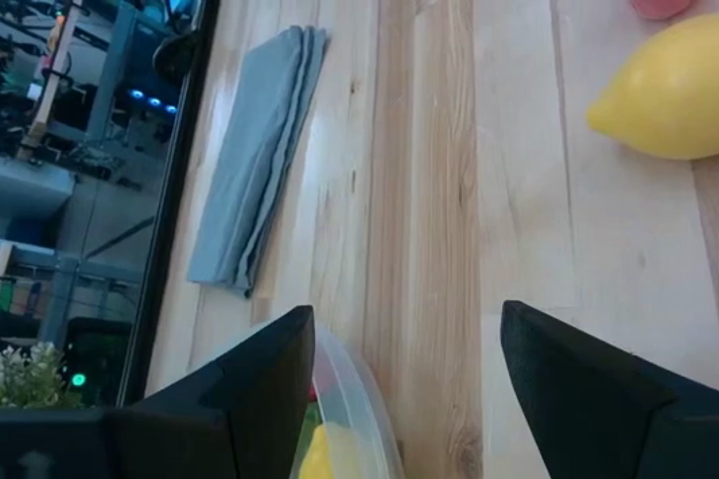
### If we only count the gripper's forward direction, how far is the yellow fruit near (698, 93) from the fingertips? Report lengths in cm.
4.3

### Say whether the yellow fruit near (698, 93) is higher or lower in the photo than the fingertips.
higher

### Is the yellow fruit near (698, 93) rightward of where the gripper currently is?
yes

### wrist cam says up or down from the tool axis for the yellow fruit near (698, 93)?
up

